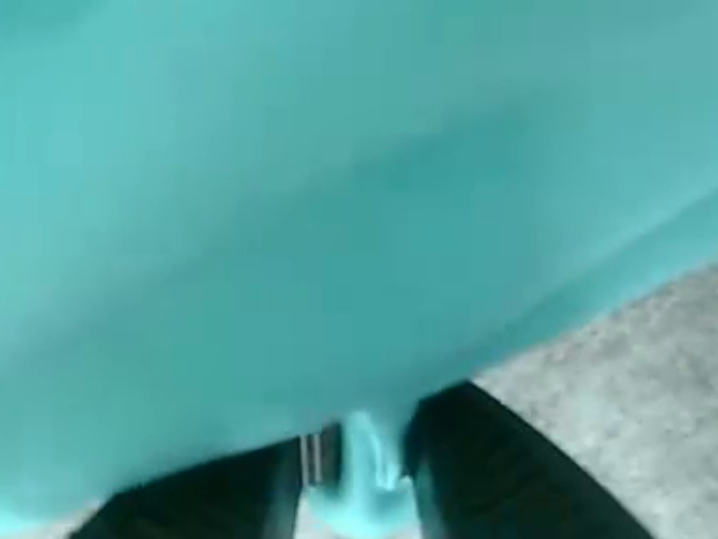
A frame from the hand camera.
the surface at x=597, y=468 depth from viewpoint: 16.3 cm
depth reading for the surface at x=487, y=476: 10.2 cm
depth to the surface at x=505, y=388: 13.7 cm
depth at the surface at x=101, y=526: 9.5 cm
